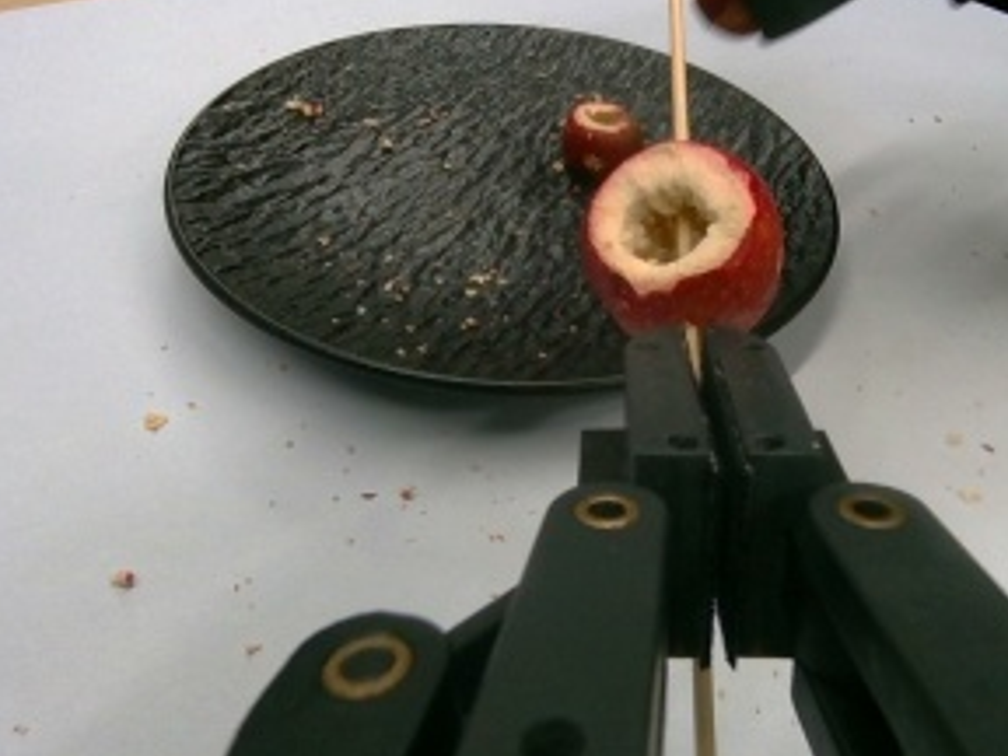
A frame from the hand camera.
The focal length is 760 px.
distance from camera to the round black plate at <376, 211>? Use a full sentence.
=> The depth at the round black plate at <376, 211> is 23.6 centimetres.
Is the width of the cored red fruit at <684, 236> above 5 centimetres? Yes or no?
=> no
